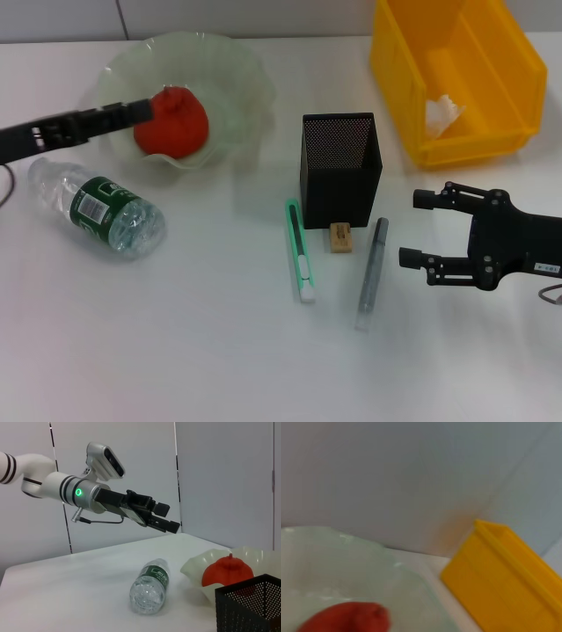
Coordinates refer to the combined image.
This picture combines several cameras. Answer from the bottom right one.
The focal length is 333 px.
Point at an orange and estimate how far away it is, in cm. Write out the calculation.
Location: (344, 619)
Edges: (311, 617), (389, 617)
Size in pixels = 389 − 311 = 78 px
Physical size ≈ 6.4 cm
Depth = focal length × physical size ÷ size in pixels = 333 × 6.4 ÷ 78 = 27.3 cm
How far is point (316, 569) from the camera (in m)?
0.35
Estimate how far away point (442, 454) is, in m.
0.47
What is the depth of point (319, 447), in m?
0.36
